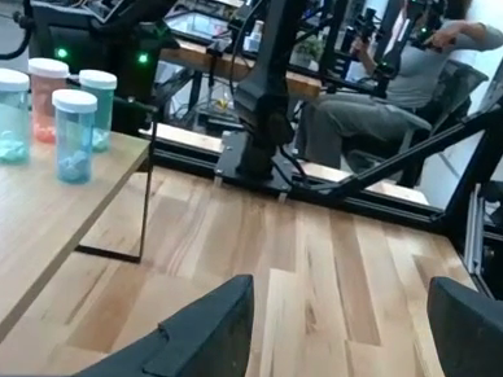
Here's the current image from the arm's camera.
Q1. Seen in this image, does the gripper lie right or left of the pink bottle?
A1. right

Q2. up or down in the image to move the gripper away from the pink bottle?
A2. down

